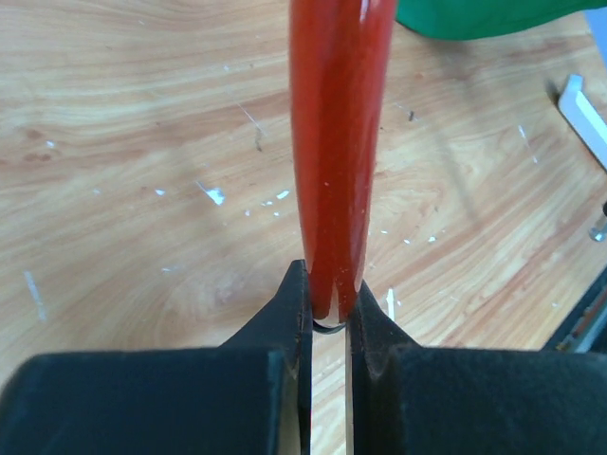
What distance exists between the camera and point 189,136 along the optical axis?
23.1cm

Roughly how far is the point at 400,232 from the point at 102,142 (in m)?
0.19

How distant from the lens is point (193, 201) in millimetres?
224

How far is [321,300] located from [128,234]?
0.14m

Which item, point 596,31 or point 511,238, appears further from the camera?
point 596,31

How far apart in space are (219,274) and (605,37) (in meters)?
0.66

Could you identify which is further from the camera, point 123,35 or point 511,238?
point 511,238

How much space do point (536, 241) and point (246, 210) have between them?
0.952 ft

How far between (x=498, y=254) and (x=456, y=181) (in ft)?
0.24

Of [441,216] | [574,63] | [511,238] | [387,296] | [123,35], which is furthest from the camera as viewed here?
[574,63]

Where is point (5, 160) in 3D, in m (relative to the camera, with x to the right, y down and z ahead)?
(-0.129, -0.029, 0.188)

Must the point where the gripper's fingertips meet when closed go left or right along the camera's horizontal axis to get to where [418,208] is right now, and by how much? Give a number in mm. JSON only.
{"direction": "right", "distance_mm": 76}

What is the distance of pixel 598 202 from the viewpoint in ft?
1.50

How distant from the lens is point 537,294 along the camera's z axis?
357 millimetres

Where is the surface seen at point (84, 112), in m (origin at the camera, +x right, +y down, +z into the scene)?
(-0.106, -0.056, 0.208)

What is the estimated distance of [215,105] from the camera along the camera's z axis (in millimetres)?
242

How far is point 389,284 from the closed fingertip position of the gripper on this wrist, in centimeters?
13.7

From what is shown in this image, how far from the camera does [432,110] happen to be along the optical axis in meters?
0.34

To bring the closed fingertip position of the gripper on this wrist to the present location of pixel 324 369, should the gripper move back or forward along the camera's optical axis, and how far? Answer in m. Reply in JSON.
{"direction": "forward", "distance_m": 0.090}

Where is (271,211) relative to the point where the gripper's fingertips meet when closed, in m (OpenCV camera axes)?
(-0.030, -0.029, 0.097)

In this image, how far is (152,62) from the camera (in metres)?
0.23

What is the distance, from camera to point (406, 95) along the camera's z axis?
32.6 centimetres

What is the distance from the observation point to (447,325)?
0.29 meters

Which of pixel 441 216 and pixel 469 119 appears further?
pixel 469 119

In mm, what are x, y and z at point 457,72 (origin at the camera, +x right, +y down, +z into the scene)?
(143, -144, 368)

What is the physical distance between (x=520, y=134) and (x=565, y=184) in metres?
0.09

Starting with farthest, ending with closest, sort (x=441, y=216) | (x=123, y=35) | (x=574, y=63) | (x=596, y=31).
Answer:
(x=596, y=31), (x=574, y=63), (x=441, y=216), (x=123, y=35)
